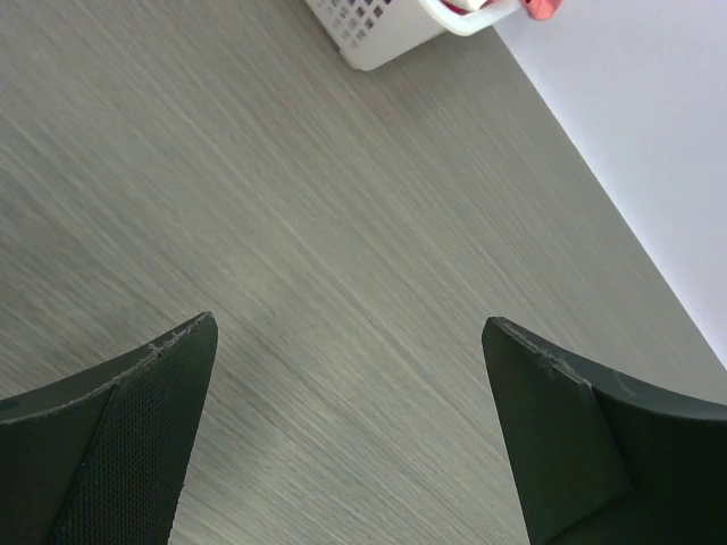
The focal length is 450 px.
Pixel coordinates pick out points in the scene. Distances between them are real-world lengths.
> Distance, point x=407, y=250 to point x=113, y=216? Reply in plain English.
Estimated: 202 mm.
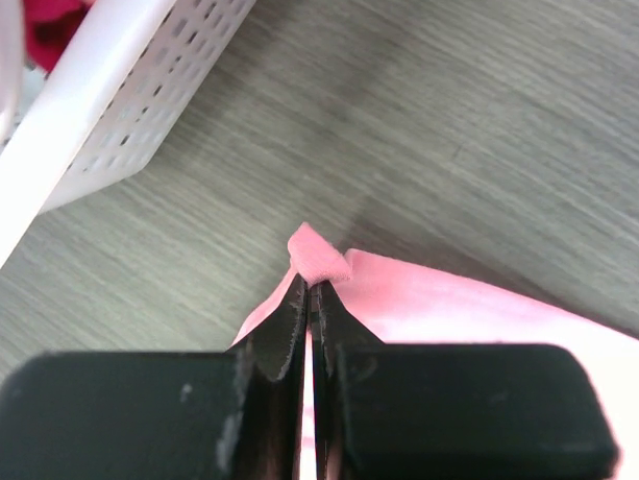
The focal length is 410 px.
> Distance, point x=355, y=229 to point x=123, y=56? Reply in plain English.
Estimated: 121 mm.
